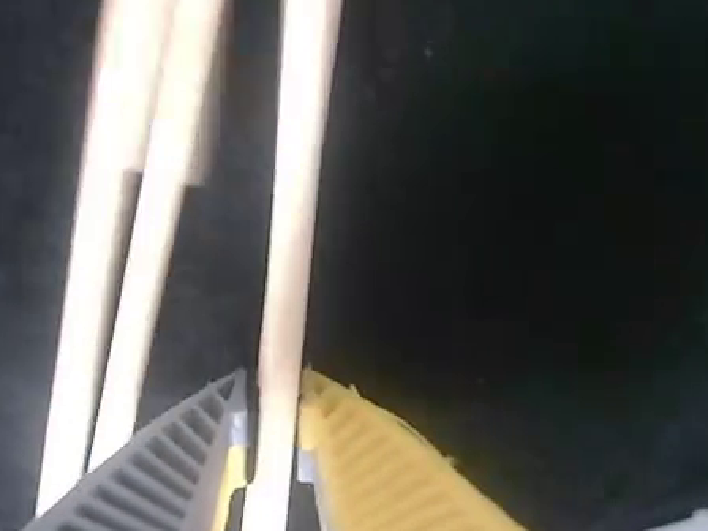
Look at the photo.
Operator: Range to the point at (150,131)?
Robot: 11.0 cm
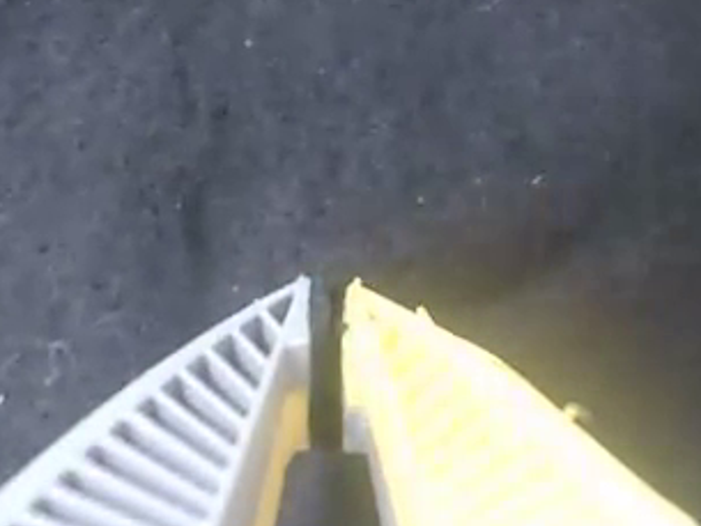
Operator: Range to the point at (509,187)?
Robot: 13.5 cm
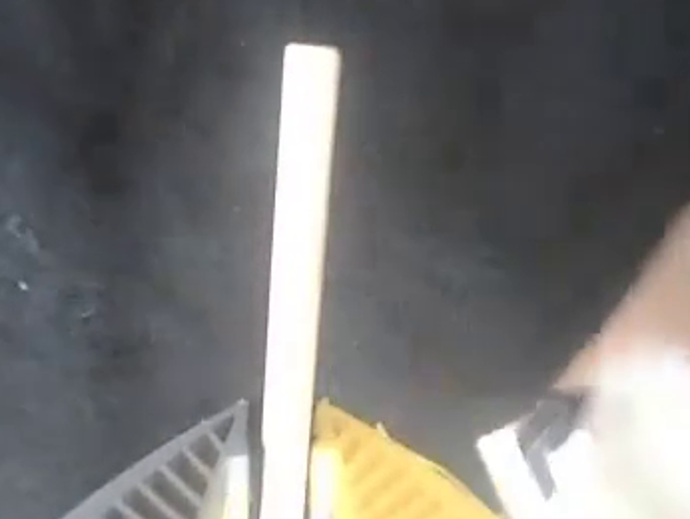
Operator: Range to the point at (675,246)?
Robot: 15.8 cm
